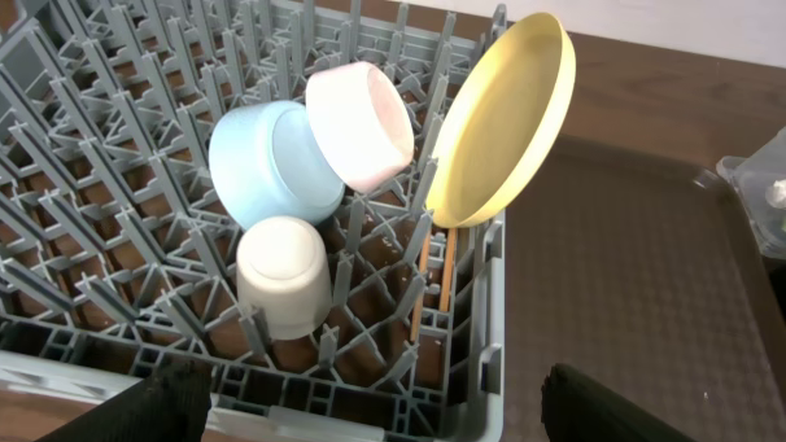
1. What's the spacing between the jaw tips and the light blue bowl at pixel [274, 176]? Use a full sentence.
The gap between the jaw tips and the light blue bowl is about 231 millimetres.
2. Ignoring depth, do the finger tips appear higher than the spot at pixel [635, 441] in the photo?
Yes.
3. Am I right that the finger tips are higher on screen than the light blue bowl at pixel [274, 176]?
No.
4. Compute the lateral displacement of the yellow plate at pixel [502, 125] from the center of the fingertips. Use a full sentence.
Measured left/right from the fingertips, the yellow plate sits 112 millimetres right.
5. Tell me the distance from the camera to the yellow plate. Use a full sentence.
Seen from the camera, the yellow plate lies at a depth of 369 millimetres.
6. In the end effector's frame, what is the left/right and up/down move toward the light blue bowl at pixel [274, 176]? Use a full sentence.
The in-plane displacement from the gripper axis to the light blue bowl at pixel [274, 176] amounts to 71 millimetres left and 24 millimetres down.
